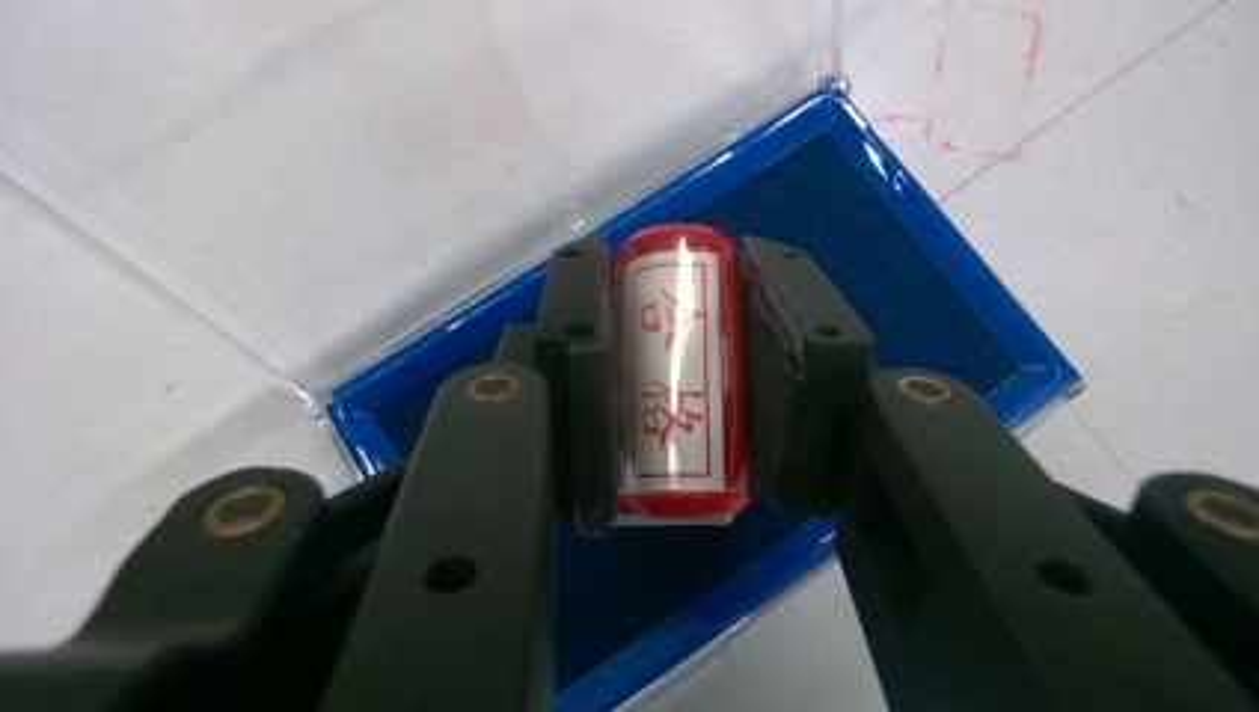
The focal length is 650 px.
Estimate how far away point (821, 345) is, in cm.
8.1
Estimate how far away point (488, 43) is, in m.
0.168
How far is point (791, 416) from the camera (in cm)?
8.5
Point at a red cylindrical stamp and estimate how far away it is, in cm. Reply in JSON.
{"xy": [675, 265], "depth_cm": 10.5}
